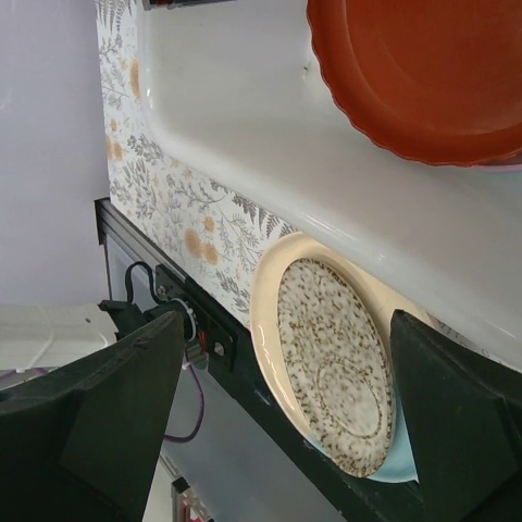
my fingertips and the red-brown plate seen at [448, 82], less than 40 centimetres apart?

Yes.

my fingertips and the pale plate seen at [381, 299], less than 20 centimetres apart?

Yes.

